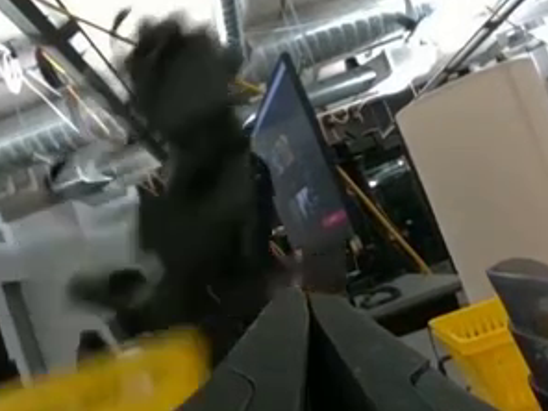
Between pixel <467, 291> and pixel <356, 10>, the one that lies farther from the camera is pixel <356, 10>.
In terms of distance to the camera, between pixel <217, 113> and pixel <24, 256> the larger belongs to pixel <24, 256>.
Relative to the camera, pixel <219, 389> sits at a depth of 6.7 cm.
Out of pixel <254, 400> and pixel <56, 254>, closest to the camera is pixel <254, 400>.
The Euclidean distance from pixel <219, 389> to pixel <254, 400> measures 0.5 cm.
